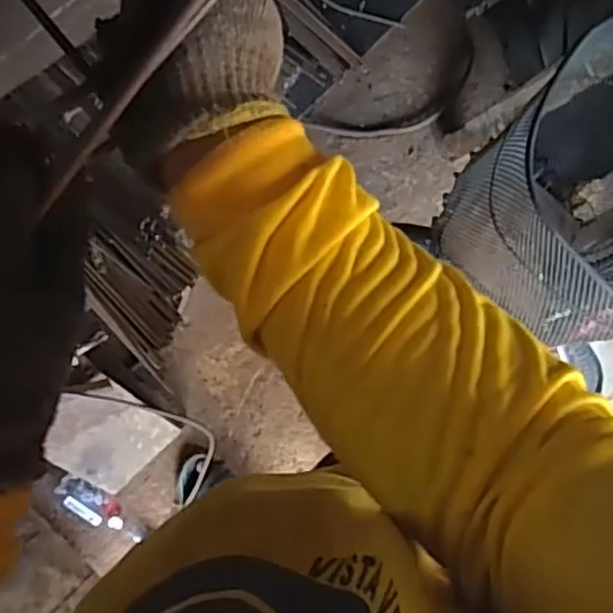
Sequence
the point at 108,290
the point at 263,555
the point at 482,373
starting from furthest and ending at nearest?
the point at 108,290
the point at 263,555
the point at 482,373

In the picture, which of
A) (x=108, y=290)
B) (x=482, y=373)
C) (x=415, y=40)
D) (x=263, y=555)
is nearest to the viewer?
(x=482, y=373)

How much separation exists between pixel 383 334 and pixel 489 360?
46 mm

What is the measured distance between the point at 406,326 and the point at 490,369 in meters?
0.039

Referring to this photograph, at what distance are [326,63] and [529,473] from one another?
743mm

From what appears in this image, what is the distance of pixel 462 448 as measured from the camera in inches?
11.48

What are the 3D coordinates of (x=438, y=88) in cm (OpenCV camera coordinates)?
(25.1, -41.5, 128.1)

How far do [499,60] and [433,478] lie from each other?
3.845 feet

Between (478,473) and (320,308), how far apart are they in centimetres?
9.5

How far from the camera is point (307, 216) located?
0.297 metres

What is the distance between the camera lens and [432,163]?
128.7 centimetres

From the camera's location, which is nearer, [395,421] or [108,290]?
[395,421]

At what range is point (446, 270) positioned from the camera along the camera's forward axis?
321 mm

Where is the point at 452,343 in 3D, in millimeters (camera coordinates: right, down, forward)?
(62, 15, 293)

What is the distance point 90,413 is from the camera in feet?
3.591

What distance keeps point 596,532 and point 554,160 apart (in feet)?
2.405

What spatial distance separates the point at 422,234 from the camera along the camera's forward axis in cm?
81.3

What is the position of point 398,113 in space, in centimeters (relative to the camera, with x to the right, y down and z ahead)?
(17.6, -37.0, 129.6)

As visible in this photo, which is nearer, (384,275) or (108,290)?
(384,275)

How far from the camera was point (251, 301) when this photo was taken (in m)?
0.311

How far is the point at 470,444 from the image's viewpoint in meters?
0.290

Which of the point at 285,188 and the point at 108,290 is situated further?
the point at 108,290

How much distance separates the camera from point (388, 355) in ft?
0.968
